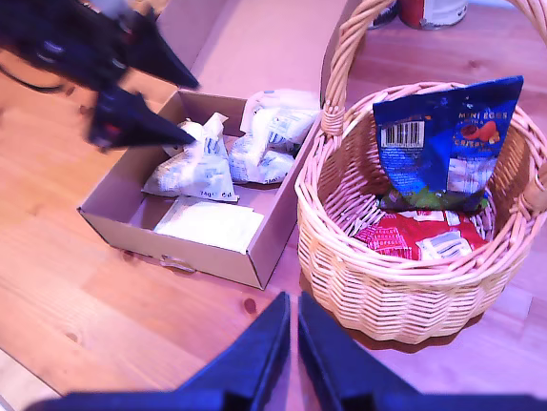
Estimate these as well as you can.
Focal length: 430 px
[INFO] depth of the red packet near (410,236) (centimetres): 35.8
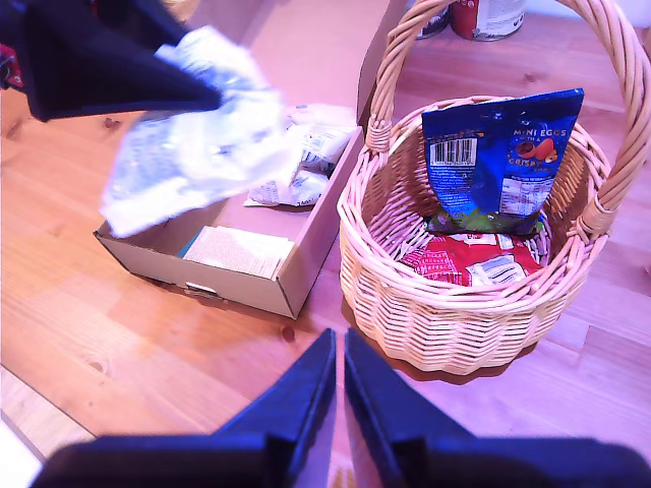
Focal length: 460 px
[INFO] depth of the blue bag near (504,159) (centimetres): 33.6
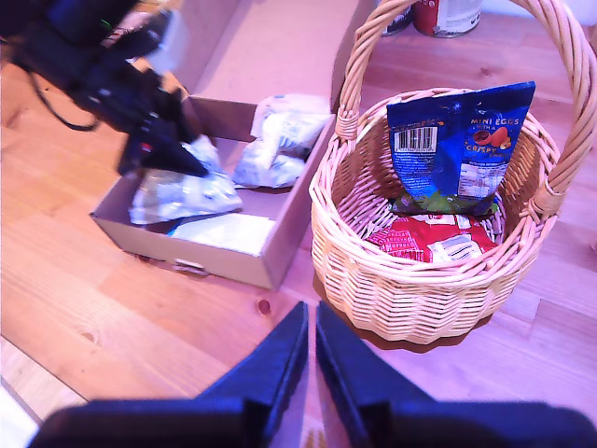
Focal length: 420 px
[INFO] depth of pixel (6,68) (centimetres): 78.7
